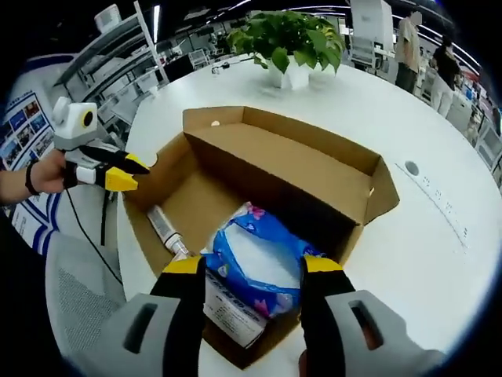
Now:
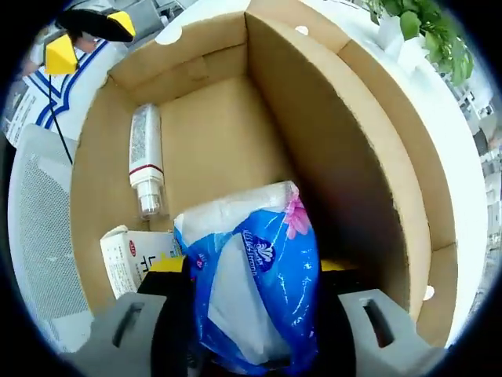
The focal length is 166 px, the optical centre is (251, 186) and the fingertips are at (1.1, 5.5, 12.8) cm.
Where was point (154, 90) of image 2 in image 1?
[155, 196]
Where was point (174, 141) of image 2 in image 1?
[181, 219]
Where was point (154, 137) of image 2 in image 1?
[167, 219]
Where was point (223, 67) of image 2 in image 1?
[186, 167]
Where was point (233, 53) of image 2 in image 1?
[188, 156]
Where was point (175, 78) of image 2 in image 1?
[163, 184]
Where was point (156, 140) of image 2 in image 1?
[169, 221]
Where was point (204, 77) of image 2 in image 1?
[179, 177]
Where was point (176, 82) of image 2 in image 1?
[165, 186]
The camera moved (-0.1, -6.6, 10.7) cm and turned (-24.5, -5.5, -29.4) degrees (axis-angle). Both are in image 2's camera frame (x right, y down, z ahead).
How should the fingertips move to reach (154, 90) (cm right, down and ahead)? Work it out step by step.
In image 1: (155, 196)
Lens distortion: too large to triangulate
Estimated depth ≈ 14.3 cm
Right of the camera ≈ -11.1 cm
Down from the camera ≈ -10.9 cm
Offset = (right, down, depth) - fingertips = (-11.1, -10.9, 14.3) - (1.1, 5.5, 12.8) = (-12.2, -16.4, 1.5) cm
Between the fingers? no
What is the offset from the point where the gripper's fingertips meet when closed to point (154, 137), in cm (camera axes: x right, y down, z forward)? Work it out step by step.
In image 1: (167, 219)
Lens distortion: large, but it has little effect on this depth
Without the rotation = (167, 219) rotated by (24.5, 5.5, 29.4) degrees = (194, 107)
Parallax in x = 194 - 154 = 40 px
Pixels from centre = 194 - 251 = -57 px
Depth = (focal length * move right - pixels from centre * move ahead) / parallax = (166 * (-0.1) - (-57) * 10.7) / 40 = (-16.6 - (-609.9)) / 40 = 593.3 / 40 = 14.8 cm
Right of the camera ≈ -10.2 cm
Down from the camera ≈ -5.2 cm
Offset = (right, down, depth) - fingertips = (-10.2, -5.2, 14.8) - (1.1, 5.5, 12.8) = (-11.3, -10.7, 2.0) cm
Between the fingers? no
